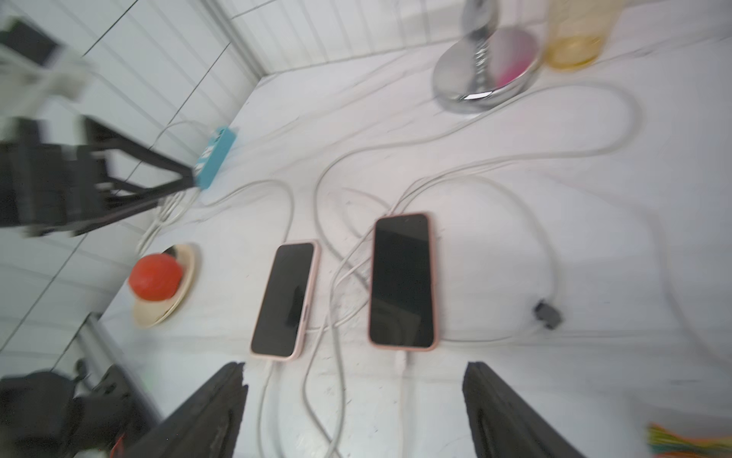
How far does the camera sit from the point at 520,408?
0.227ft

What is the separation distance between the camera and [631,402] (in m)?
0.189

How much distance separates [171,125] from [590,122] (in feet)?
2.671

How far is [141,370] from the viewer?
0.422m

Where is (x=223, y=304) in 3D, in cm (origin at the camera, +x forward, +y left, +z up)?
(41.1, 21.2, -11.3)

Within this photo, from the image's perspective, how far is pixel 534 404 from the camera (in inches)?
8.26

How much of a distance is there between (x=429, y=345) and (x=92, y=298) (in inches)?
29.19

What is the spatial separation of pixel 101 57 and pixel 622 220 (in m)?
0.881

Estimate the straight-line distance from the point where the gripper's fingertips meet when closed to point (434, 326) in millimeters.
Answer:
180

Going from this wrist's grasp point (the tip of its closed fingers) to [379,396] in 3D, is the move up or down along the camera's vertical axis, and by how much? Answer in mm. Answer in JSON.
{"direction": "down", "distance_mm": 108}

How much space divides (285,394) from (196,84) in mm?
722

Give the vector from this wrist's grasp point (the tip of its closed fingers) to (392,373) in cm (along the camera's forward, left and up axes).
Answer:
(17.1, -3.3, -8.8)

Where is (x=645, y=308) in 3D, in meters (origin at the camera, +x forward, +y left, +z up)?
(0.207, -0.236, -0.060)

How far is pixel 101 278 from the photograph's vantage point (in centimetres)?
58.4

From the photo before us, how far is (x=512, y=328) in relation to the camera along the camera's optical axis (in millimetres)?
238

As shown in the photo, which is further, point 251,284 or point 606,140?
point 251,284

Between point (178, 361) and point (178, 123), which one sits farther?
point (178, 123)

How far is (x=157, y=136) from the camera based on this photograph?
616 millimetres

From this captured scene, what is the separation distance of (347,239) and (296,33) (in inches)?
20.95

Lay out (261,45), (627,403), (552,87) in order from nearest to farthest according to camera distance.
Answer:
(627,403) < (552,87) < (261,45)

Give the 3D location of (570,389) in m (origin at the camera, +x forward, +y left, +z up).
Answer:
(0.205, -0.173, -0.120)

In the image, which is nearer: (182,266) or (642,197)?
(642,197)

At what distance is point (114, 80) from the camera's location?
0.543 meters

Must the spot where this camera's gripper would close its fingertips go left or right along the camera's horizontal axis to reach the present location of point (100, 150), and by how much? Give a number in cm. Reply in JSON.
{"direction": "left", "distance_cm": 19.4}

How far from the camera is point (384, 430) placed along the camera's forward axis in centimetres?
24.6

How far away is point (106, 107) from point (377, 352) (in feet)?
2.326

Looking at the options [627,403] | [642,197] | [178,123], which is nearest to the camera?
[627,403]
